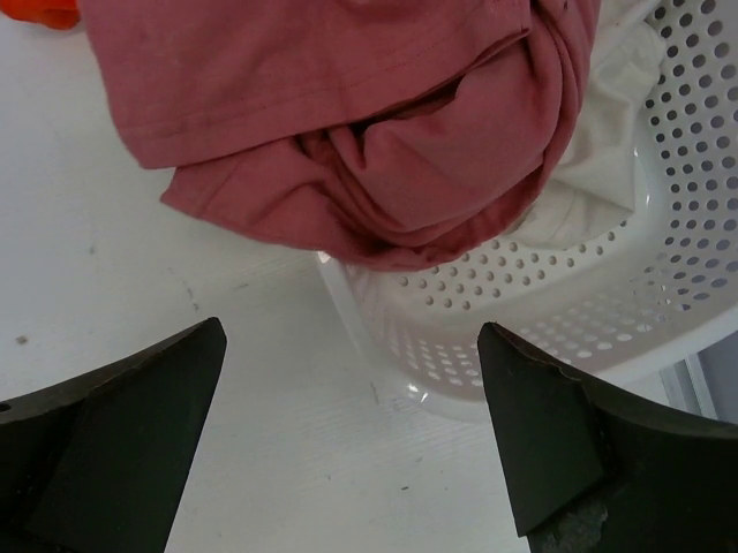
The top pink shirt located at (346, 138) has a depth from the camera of 19.8 centimeters.
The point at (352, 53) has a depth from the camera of 18.2 centimeters.
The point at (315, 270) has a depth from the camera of 29.3 centimeters.
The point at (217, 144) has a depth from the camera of 19.3 centimeters.
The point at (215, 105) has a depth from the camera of 18.6 centimeters.
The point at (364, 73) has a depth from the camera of 18.8 centimeters.
